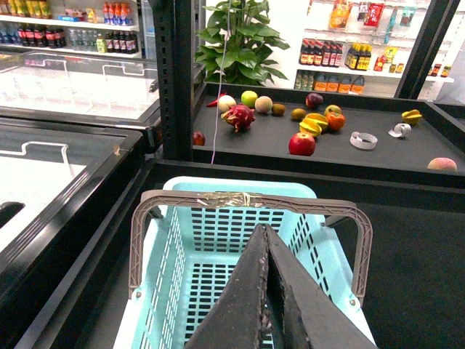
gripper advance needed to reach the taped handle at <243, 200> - 20cm
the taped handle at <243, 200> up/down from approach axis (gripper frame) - down: 12cm
